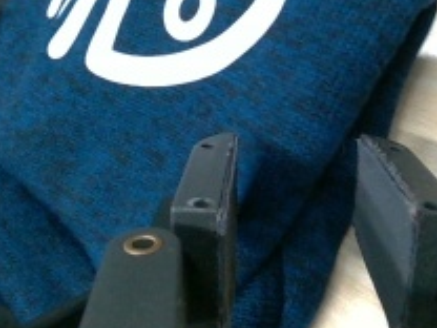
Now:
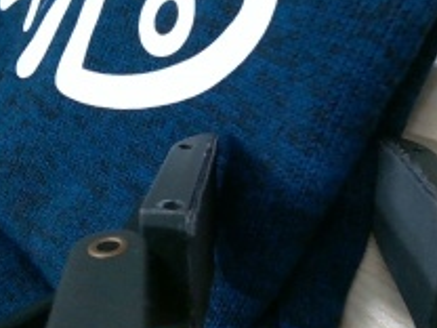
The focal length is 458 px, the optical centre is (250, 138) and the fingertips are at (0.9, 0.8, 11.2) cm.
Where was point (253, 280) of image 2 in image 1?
[261, 228]
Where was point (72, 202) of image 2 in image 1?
[99, 169]
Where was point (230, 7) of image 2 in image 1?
out of view
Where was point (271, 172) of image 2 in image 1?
[277, 135]
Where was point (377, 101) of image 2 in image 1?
[369, 78]
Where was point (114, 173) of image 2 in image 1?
[137, 143]
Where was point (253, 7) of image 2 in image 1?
out of view
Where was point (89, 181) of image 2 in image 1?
[114, 150]
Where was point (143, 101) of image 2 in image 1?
[166, 80]
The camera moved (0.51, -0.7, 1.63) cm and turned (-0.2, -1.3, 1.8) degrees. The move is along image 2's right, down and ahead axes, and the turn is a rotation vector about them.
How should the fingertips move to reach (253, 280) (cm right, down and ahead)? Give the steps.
In image 1: (261, 228)
Lens distortion: small
With the camera's turn undone = (261, 228) rotated by (0.2, 1.3, -1.8) degrees = (274, 226)
Shift in y = 226 - 280 = -54 px
Pixels from centre = 226 - 138 = 88 px
Depth = (focal length * move down - pixels from centre * move ahead) / shift = (458 * (-0.7) - 88 * 1.63) / (-54) = (-320.6 - 143.44) / (-54) = -464.04 / (-54) = 8.6 cm
Right of the camera = (x - centre x) * depth / focal length = (253 - 250) * 8.6 / 458 = 0.1 cm
Down from the camera = (y - centre y) * depth / focal length = (280 - 138) * 8.6 / 458 = 2.7 cm
From the fingertips = (right, down, depth) - fingertips = (0.1, 2.7, 8.6) - (0.9, 0.8, 11.2) = (-0.8, 1.9, -2.6) cm
Is that point where the fingertips would close? maybe
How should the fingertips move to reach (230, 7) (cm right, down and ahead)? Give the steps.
In image 1: out of view, so can't triangulate
Depth ≈ 11.8 cm
Right of the camera = (x - centre x) * depth / focal length = (230 - 250) * 11.8 / 458 = -0.5 cm
Down from the camera = (y - centre y) * depth / focal length = (7 - 138) * 11.8 / 458 = -3.4 cm
From the fingertips = (right, down, depth) - fingertips = (-0.5, -3.4, 11.8) - (0.9, 0.8, 11.2) = (-1.4, -4.2, 0.6) cm
Is that point where the fingertips would close? no
